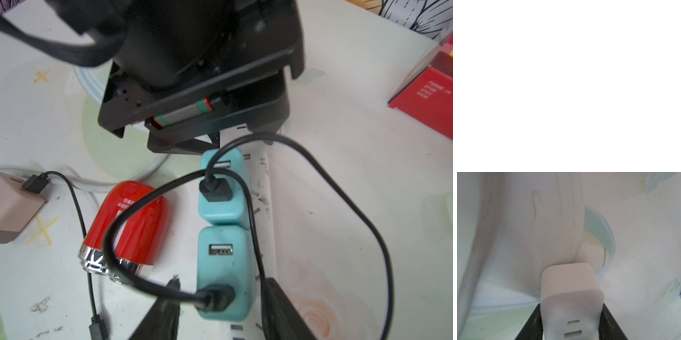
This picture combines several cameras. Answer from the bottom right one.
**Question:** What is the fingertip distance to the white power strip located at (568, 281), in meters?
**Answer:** ~0.034 metres.

